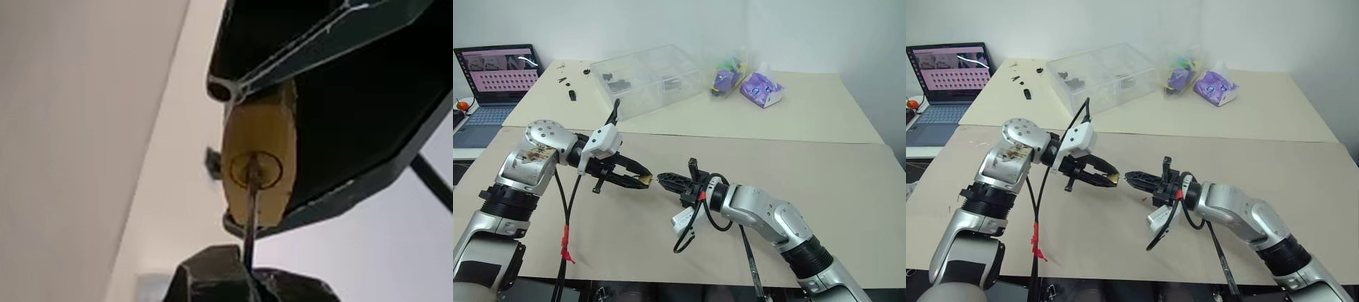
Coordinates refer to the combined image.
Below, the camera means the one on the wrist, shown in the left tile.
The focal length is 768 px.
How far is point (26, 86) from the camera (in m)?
0.258
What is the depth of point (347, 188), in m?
0.137
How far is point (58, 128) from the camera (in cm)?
29.0
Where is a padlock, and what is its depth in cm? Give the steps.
Pixel: (254, 163)
Endpoints: (257, 99), (257, 229)
Apparent size = 229 - 99 = 130 px
Physical size ≈ 1.8 cm
Distance = focal length · physical size / apparent size = 768 · 1.8 / 130 = 10.6 cm
